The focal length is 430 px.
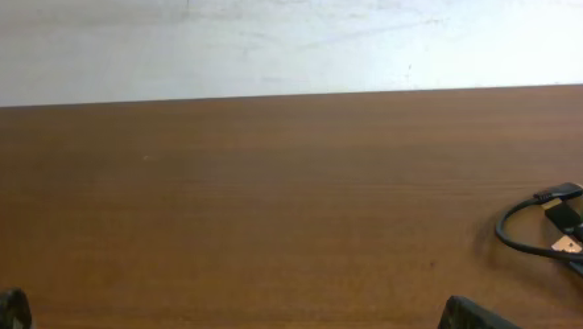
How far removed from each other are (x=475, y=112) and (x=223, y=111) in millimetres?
326

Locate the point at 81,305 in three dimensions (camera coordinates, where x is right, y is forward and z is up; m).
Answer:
(-0.160, 0.310, -0.108)

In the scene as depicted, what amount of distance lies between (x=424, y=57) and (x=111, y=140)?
1.428 feet

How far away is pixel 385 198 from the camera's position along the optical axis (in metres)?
0.416

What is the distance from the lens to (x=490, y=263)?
34.3 cm

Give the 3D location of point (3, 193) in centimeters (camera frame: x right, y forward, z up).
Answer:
(-32.1, 44.2, -3.2)

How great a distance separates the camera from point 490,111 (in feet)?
1.845

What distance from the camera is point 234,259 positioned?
351 millimetres

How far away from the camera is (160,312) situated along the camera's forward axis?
30.5 centimetres

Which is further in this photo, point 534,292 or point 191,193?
point 191,193

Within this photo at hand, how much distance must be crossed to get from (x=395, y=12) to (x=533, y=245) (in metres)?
0.342

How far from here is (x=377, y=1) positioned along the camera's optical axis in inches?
22.25

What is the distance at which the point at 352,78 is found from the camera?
62.3 cm

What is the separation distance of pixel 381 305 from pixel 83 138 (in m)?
0.436

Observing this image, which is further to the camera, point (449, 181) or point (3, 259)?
point (449, 181)

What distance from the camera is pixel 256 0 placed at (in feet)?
1.854

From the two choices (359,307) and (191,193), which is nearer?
(359,307)

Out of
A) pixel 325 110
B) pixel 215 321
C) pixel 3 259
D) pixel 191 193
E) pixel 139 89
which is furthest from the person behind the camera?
pixel 139 89

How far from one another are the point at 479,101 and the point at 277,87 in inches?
10.66

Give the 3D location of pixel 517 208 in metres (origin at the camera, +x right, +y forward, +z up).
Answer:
(0.195, 0.394, -0.038)

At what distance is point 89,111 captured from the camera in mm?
622

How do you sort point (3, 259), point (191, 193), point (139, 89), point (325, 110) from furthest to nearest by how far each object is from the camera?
point (139, 89) > point (325, 110) > point (191, 193) > point (3, 259)

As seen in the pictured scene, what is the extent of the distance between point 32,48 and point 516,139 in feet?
2.165
